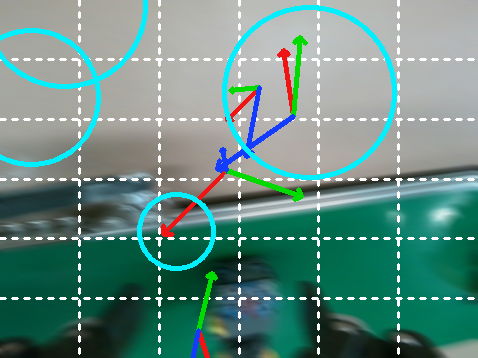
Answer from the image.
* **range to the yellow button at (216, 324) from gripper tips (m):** 0.03
